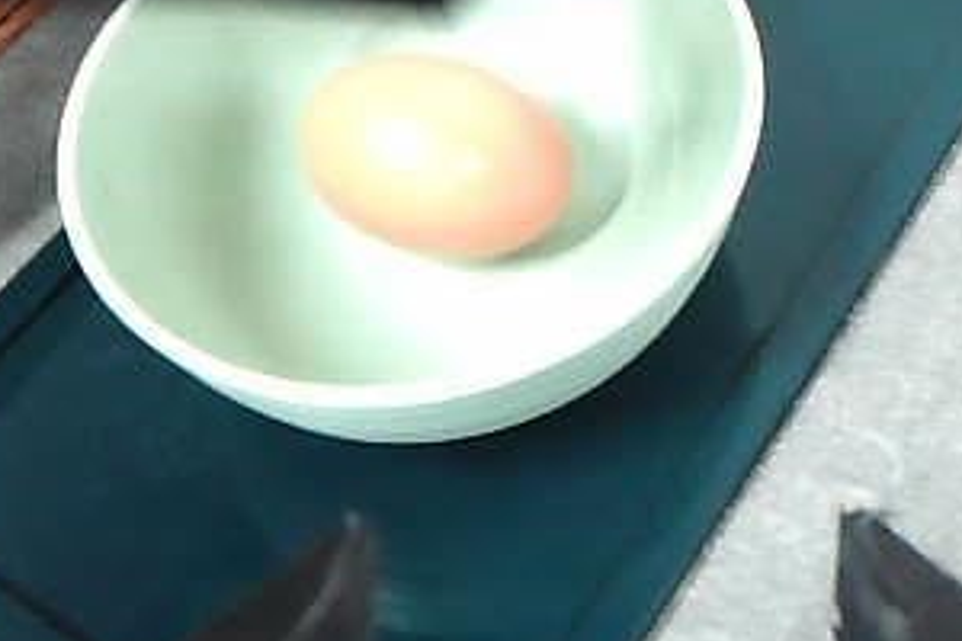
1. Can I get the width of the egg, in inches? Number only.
1.6
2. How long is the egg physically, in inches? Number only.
2.3
